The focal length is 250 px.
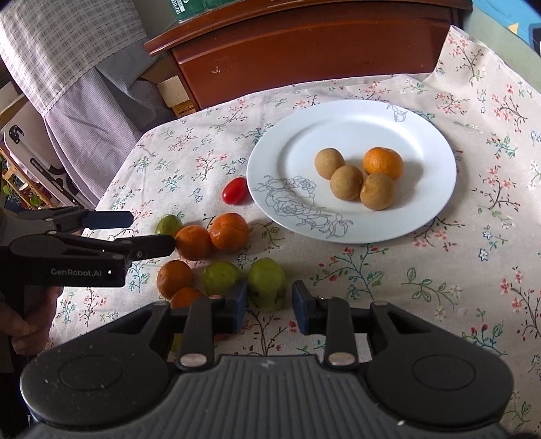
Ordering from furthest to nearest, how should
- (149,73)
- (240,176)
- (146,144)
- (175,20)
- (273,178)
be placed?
(175,20)
(149,73)
(146,144)
(240,176)
(273,178)

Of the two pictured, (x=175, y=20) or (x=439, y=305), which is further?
(x=175, y=20)

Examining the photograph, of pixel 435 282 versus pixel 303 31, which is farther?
pixel 303 31

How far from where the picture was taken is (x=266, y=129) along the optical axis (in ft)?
1.025

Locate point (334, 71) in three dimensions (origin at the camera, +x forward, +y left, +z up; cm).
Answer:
(31.6, -10.2, 23.3)

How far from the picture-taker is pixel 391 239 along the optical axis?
0.558 feet

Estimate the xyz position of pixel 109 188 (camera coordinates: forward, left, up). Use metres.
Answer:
(0.356, 0.262, 0.063)

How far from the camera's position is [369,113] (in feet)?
0.845

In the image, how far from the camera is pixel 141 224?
276mm

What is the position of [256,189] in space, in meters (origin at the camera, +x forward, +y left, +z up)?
(0.228, 0.010, 0.034)

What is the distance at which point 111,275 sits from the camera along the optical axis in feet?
0.415

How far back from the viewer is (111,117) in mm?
476

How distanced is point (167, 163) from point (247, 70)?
19.0 centimetres

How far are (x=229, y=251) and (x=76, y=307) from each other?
0.213 meters

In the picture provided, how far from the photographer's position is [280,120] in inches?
11.28

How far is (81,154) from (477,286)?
0.796 meters

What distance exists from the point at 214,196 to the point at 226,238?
7.9cm

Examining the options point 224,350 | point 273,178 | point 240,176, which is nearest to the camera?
point 224,350

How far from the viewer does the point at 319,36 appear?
0.892 feet

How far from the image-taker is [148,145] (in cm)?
40.3

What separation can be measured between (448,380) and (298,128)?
28.1 cm

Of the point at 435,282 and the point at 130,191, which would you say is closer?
the point at 435,282

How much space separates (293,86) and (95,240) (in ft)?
1.117
